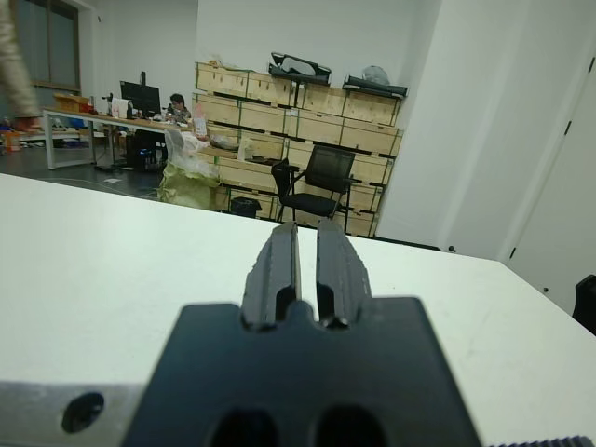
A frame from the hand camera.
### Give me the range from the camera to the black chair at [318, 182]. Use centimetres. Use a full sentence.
The black chair at [318, 182] appears at a camera distance of 256.3 cm.

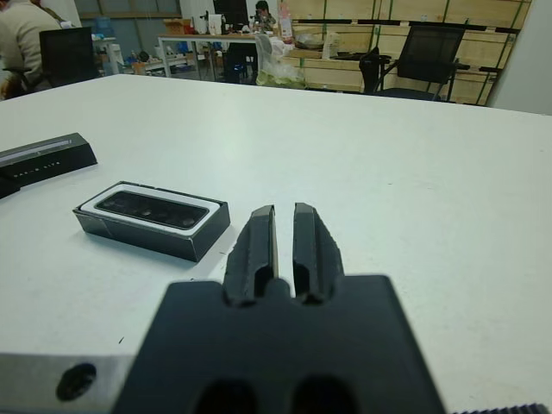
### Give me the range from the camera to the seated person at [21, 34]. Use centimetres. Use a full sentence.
The seated person at [21, 34] appears at a camera distance of 145.0 cm.

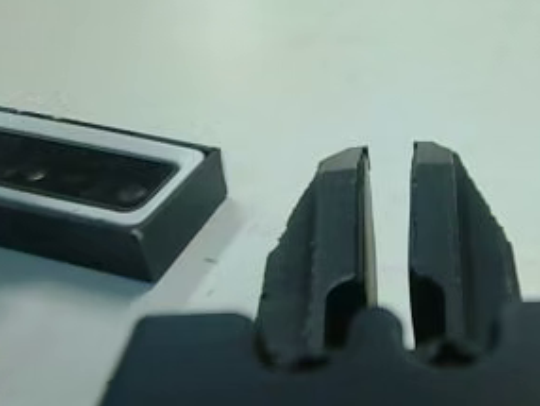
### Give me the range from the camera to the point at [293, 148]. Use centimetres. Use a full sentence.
The point at [293, 148] appears at a camera distance of 24.4 cm.

